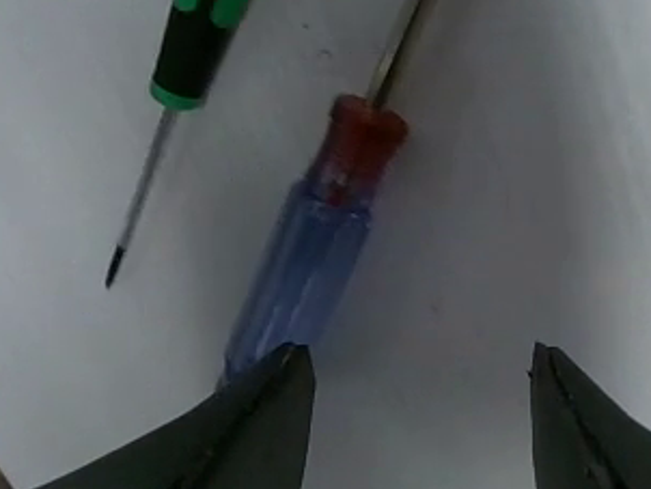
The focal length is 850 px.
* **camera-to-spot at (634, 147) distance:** 15 centimeters
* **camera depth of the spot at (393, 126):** 16 centimeters
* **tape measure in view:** no
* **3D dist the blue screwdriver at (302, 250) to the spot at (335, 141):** 2 centimeters
